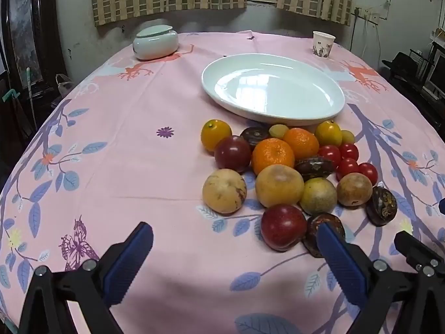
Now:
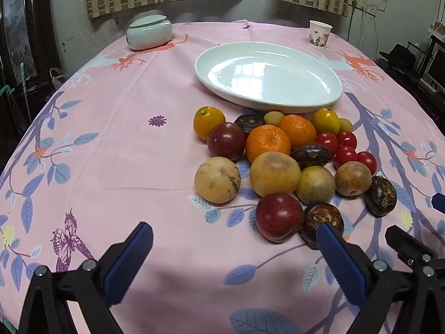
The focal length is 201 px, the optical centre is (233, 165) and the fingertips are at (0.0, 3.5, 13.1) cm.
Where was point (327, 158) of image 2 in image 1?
[330, 170]
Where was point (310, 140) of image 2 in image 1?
[313, 153]
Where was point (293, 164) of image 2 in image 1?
[297, 176]
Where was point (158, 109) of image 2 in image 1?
[165, 120]
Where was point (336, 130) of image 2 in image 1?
[339, 142]
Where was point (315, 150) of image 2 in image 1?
[317, 163]
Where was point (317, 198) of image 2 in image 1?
[319, 208]
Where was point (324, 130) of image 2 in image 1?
[327, 142]
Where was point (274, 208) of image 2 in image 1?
[278, 218]
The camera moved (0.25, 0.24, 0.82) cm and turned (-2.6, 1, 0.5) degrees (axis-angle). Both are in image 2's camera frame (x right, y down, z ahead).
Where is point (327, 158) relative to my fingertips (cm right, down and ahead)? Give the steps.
Same point in image 1: (330, 170)
Lens distortion: small
Corrected for the turn = (330, 170) rotated by (2.6, -1, -0.5) degrees = (326, 160)
Parallax in y = 160 - 158 = 2 px, too small to triangulate
Depth by eye ≈ 18.7 cm
Right of the camera ≈ 9.4 cm
Down from the camera ≈ -0.7 cm
From the fingertips = (right, down, depth) - fingertips = (9.4, -0.7, 18.7) - (0.0, 3.5, 13.1) = (9.4, -4.2, 5.6) cm
Between the fingers? no
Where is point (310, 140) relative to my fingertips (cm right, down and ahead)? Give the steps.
Same point in image 1: (313, 153)
Lens distortion: small
Corrected for the turn = (313, 153) rotated by (2.6, -1, -0.5) degrees = (309, 143)
Parallax in y = 143 - 140 = 3 px, too small to triangulate
Depth by eye ≈ 20.8 cm
Right of the camera ≈ 8.4 cm
Down from the camera ≈ -2.7 cm
From the fingertips = (right, down, depth) - fingertips = (8.4, -2.7, 20.8) - (0.0, 3.5, 13.1) = (8.4, -6.2, 7.7) cm
Between the fingers? no
